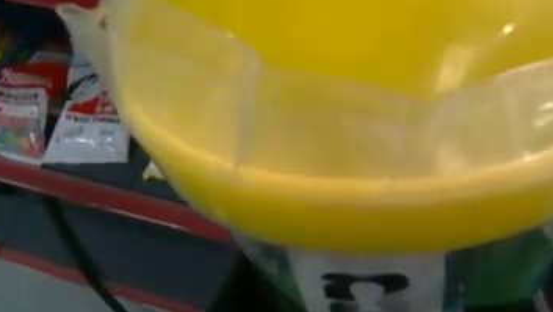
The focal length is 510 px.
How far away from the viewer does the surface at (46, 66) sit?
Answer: Around 91.2 centimetres.
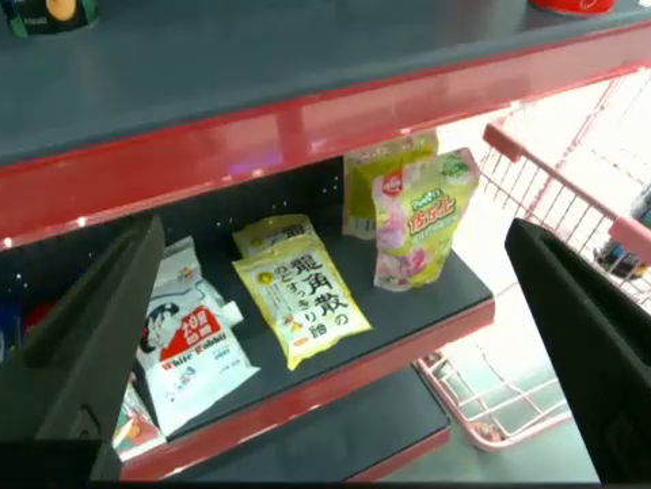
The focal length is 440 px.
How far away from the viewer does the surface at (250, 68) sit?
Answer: Around 28.9 centimetres.
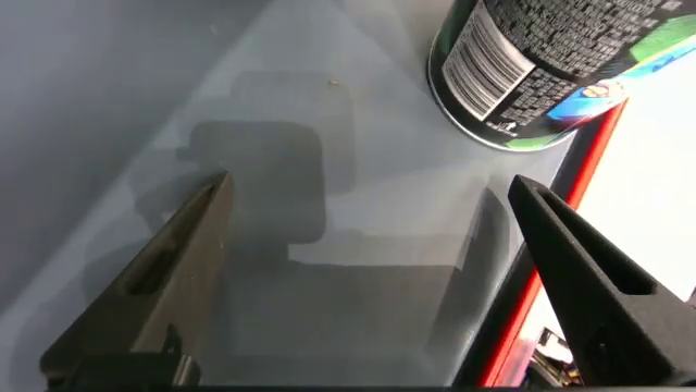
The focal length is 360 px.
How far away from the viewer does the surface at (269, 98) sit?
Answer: Around 13.5 centimetres.
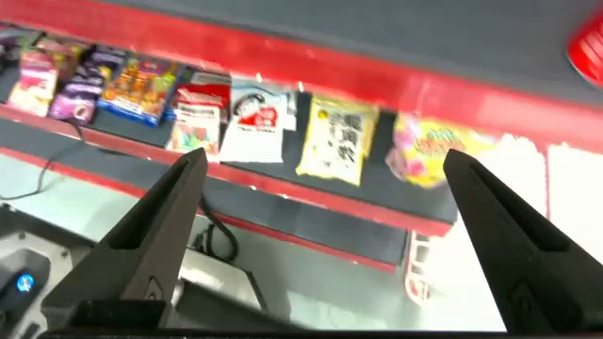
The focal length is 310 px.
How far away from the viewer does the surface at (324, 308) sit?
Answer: Around 102.4 centimetres.
